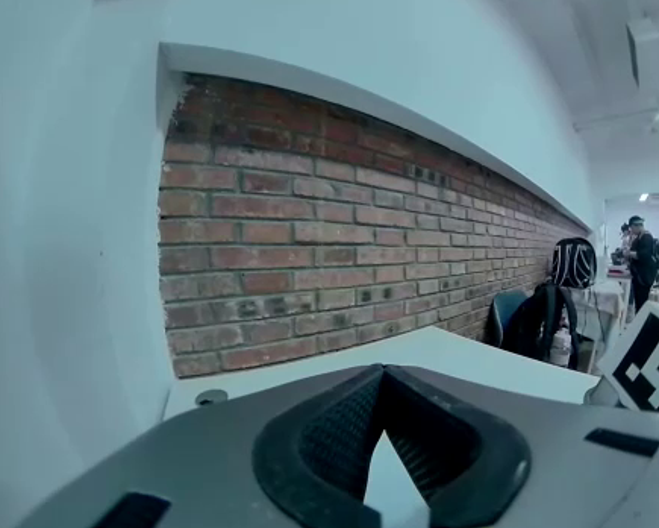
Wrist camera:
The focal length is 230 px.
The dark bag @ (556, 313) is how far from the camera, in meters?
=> 0.705
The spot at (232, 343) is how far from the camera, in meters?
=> 0.534
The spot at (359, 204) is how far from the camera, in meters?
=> 0.648
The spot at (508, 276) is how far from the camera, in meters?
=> 1.077
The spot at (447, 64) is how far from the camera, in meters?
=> 0.570
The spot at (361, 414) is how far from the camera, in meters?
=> 0.087
